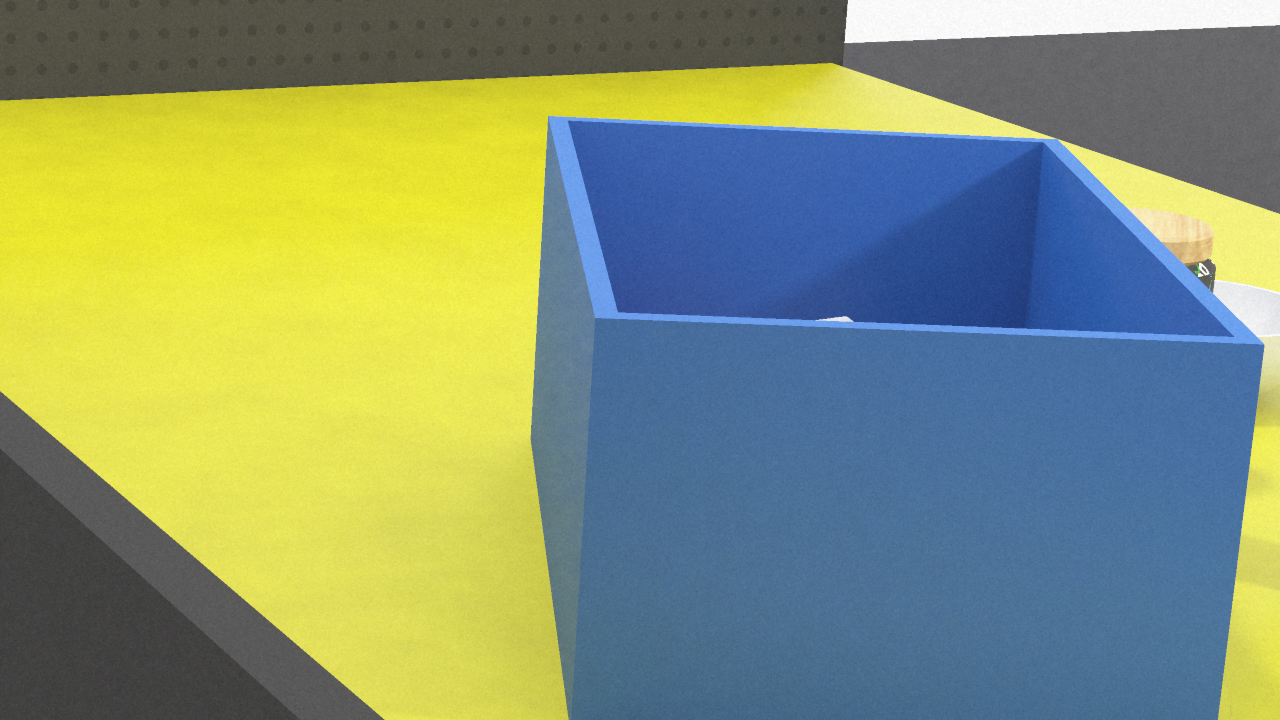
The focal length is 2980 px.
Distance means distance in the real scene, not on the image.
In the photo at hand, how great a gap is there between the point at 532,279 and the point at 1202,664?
746 mm

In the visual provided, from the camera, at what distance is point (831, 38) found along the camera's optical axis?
2645mm

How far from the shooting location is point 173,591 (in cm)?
84.1

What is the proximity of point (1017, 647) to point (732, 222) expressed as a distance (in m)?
0.388

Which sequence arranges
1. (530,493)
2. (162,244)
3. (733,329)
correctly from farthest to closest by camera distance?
(162,244), (530,493), (733,329)

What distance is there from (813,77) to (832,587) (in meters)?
1.453

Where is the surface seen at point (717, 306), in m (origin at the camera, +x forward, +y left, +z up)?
(1.517, -0.039, 0.027)

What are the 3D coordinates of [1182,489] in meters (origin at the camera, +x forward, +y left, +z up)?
(1.166, -0.213, -0.051)

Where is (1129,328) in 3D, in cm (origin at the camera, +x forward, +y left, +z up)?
(132.1, -21.7, 1.4)

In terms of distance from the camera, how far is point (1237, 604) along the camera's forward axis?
1.365 m

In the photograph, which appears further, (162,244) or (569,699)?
(162,244)

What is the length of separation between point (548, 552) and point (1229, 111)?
17.109 feet

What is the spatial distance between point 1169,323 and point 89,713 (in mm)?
541

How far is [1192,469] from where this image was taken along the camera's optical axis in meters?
1.164

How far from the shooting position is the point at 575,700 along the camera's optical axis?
1172 mm

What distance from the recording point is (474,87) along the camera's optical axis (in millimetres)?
2440

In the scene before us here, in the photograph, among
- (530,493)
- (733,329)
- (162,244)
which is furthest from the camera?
(162,244)

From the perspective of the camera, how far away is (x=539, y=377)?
148.0 cm

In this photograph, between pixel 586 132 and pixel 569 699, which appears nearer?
pixel 569 699

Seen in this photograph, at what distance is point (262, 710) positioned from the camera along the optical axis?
78.1 cm

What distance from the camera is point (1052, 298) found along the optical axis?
1473mm

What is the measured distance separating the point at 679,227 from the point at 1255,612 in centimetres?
35.0
